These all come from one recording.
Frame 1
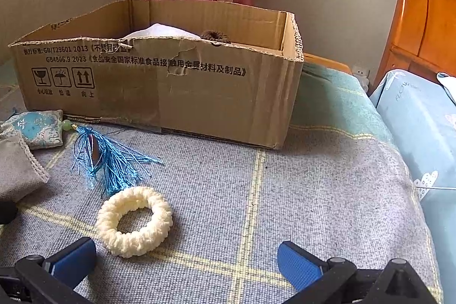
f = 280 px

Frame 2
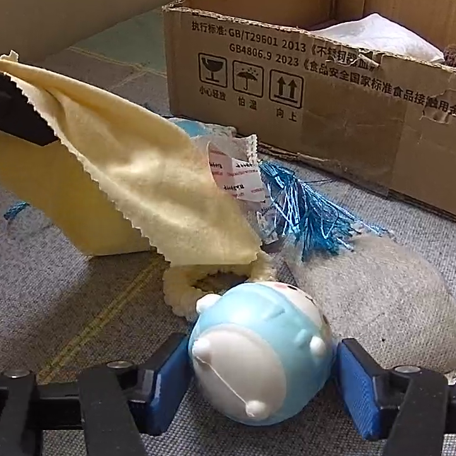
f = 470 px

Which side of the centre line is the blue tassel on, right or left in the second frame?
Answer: Right.
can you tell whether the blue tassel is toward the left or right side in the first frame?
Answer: Left.
